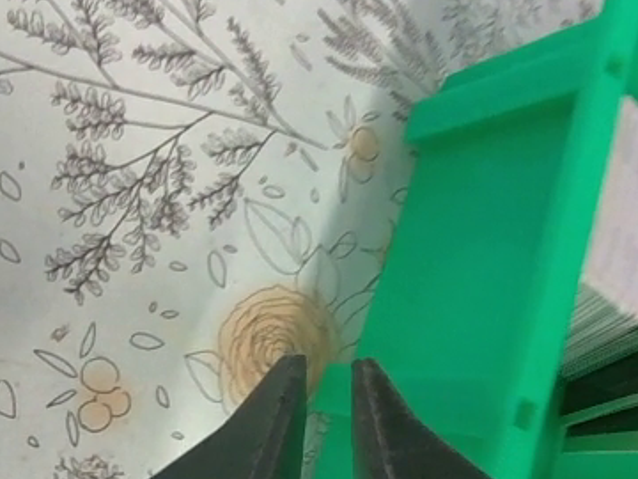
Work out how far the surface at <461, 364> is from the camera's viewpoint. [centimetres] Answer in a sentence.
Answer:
The surface at <461, 364> lies at roughly 18.1 cm from the camera.
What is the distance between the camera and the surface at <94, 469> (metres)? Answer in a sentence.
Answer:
The camera sees the surface at <94, 469> at a depth of 0.185 m.
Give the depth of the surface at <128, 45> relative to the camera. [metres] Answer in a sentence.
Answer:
Looking through the camera, the surface at <128, 45> is about 0.200 m away.
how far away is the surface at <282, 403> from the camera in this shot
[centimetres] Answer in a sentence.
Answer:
In camera coordinates, the surface at <282, 403> has a depth of 11.5 cm.
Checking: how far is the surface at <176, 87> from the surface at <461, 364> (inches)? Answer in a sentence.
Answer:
The Euclidean distance from the surface at <176, 87> to the surface at <461, 364> measures 4.1 in.
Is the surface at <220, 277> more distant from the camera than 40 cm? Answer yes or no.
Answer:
no
